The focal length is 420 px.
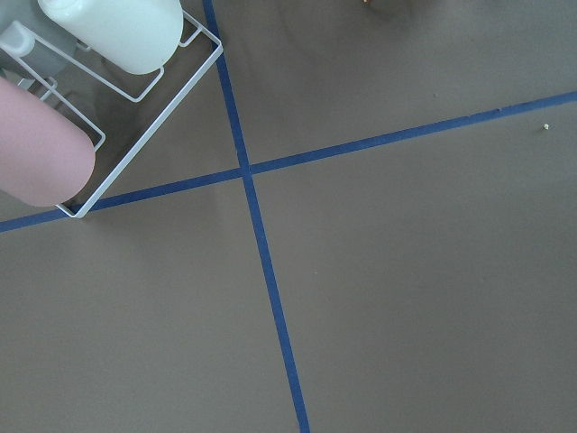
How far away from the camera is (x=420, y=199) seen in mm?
419

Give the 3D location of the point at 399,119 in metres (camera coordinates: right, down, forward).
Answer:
(0.112, -0.101, 0.424)

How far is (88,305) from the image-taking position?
40.8 cm

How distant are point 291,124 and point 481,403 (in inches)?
13.05

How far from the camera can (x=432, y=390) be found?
40.8cm

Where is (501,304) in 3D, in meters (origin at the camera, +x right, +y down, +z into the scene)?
(0.210, 0.084, 0.414)

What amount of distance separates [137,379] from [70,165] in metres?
0.21

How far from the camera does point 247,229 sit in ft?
1.36

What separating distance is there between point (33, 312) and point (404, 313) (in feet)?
1.19

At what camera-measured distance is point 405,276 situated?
0.41 meters

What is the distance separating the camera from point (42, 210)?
0.41 meters

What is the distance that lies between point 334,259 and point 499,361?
0.625 feet

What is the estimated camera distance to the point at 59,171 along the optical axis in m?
0.32

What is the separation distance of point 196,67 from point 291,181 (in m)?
0.15

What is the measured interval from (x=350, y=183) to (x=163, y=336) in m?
0.24

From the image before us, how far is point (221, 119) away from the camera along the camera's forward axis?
1.384 feet

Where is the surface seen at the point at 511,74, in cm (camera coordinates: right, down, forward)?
(22.8, -14.8, 42.9)

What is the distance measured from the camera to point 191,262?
1.353 ft
